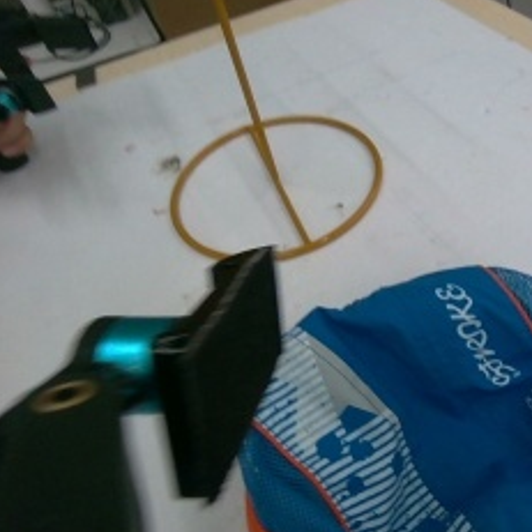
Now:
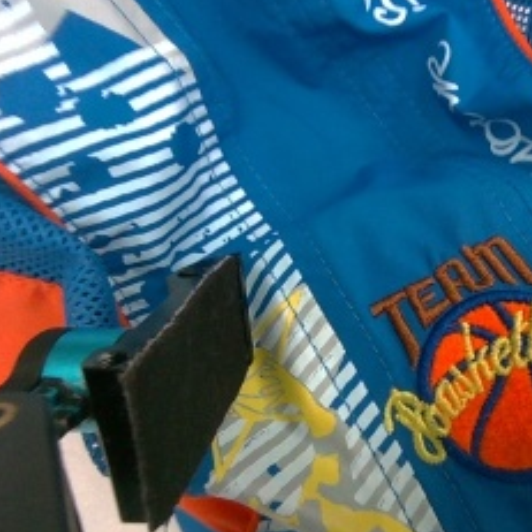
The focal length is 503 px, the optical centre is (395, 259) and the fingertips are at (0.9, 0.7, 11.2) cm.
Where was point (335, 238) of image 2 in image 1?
[486, 513]
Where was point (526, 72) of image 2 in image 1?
out of view
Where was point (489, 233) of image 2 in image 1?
out of view
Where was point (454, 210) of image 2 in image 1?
out of view
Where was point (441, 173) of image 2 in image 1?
out of view
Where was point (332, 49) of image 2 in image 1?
[470, 399]
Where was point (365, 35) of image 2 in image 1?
[488, 391]
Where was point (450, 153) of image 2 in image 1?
out of view
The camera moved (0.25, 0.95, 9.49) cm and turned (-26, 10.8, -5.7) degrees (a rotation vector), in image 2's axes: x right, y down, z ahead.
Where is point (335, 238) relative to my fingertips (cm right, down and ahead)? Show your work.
Same point in image 1: (486, 513)
Lens distortion: small
Corrected for the turn = (486, 513) rotated by (26, -10.8, 5.7) degrees = (372, 267)
Parallax in x = 372 − 335 = 37 px
Pixels from centre = 372 − 395 = -23 px
Depth = (focal length × move right − pixels from centre × move ahead) / parallax = (503 × 0.25 − (-23) × 9.49) / 37 = (125.75 − (-218.27)) / 37 = 344.02 / 37 = 9.3 cm
Right of the camera = (x − centre x) × depth / focal length = (335 − 395) × 9.3 / 503 = -1.1 cm
Down from the camera = (y − centre y) × depth / focal length = (238 − 259) × 9.3 / 503 = -0.4 cm
From the fingertips = (right, down, depth) − fingertips = (-1.1, -0.4, 9.3) − (0.9, 0.7, 11.2) = (-2.0, -1.1, -1.9) cm
Between the fingers? maybe
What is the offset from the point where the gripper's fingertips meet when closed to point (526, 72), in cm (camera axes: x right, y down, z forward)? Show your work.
Same point in image 1: out of view, so can't triangulate
Depth ≈ 10.9 cm
Right of the camera = (x − centre x) × depth / focal length = (526 − 395) × 10.9 / 503 = 2.8 cm
Down from the camera = (y − centre y) × depth / focal length = (72 − 259) × 10.9 / 503 = -4.1 cm
From the fingertips = (right, down, depth) − fingertips = (2.8, -4.1, 10.9) − (0.9, 0.7, 11.2) = (1.9, -4.8, -0.3) cm
Between the fingers? no
